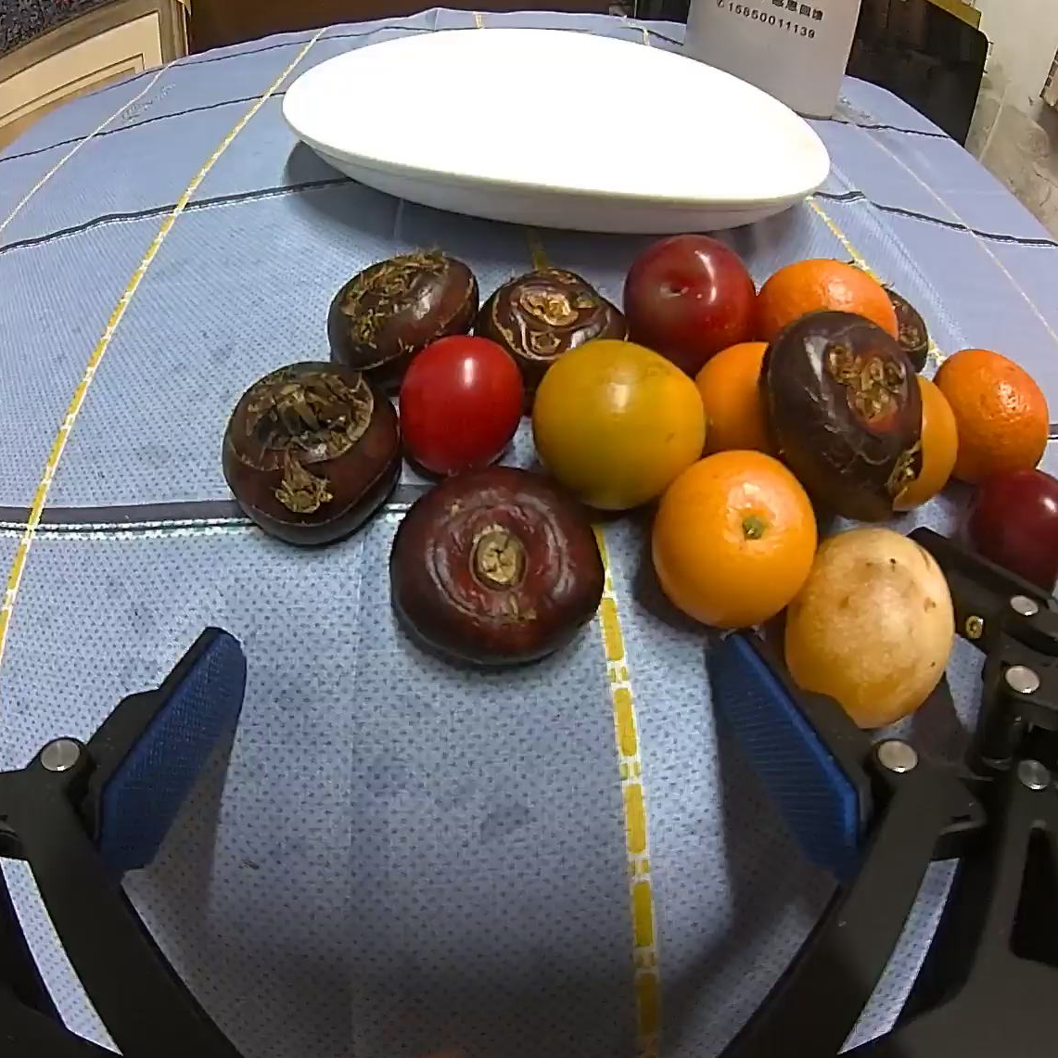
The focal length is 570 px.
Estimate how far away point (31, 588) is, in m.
0.118
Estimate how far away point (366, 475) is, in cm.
12.0
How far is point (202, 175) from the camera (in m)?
0.239
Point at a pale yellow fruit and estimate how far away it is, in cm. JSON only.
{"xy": [870, 626], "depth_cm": 8.6}
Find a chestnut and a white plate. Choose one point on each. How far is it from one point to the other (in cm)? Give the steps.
Chestnut: at (494, 559), depth ≈ 10.4 cm
White plate: at (541, 128), depth ≈ 24.8 cm
Gap across the image ≈ 19.3 cm
Depth gap = 24.8 − 10.4 = 14.4 cm
Total distance = √(gap across the image² + depth gap²) = √(19.3² + 14.4²) = 24.1 cm
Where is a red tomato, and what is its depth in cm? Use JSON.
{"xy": [464, 387], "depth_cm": 12.0}
